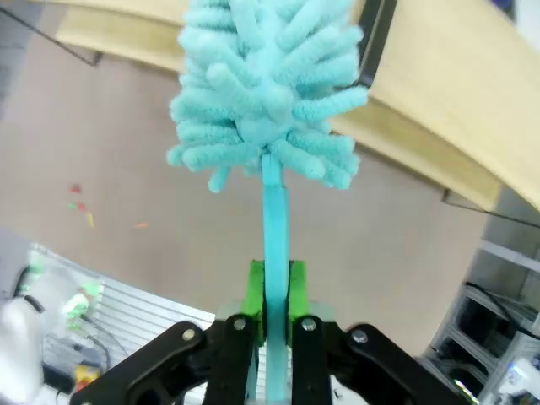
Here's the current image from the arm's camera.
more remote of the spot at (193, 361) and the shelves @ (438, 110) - the shelves @ (438, 110)
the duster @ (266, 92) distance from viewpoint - 10 cm
